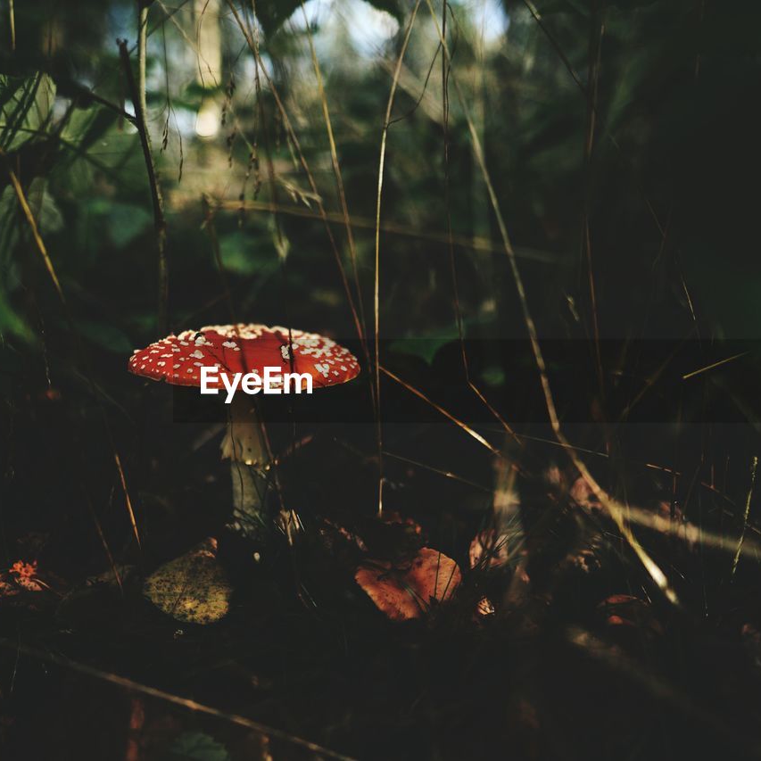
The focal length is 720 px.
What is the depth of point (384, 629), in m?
0.32
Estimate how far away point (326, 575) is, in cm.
34.4
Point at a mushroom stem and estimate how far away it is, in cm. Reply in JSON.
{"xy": [246, 467], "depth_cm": 42.3}
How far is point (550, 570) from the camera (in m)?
0.35
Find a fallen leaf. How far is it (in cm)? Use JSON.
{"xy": [409, 584], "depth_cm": 34.0}
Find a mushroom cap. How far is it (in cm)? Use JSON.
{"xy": [244, 354], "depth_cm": 37.0}
